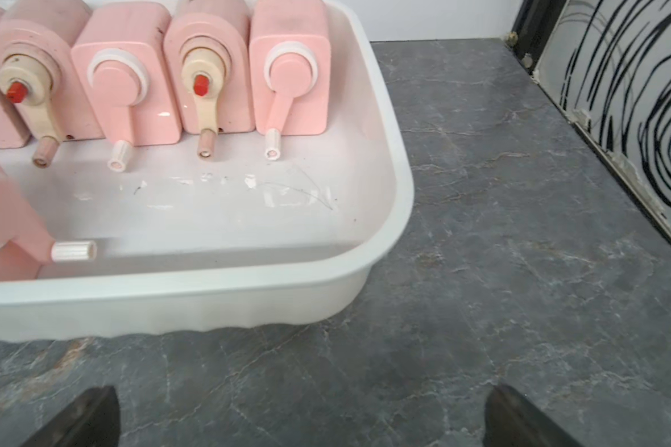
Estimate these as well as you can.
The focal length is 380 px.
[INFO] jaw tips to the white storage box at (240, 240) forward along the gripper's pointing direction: 13.3 cm
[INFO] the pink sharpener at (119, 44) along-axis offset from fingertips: 18.4 cm
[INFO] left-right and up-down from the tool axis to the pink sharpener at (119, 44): 11.3 cm to the left, 5.7 cm up
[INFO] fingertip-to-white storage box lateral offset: 3.7 cm to the left
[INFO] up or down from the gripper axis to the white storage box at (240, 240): down
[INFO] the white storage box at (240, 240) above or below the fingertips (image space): above
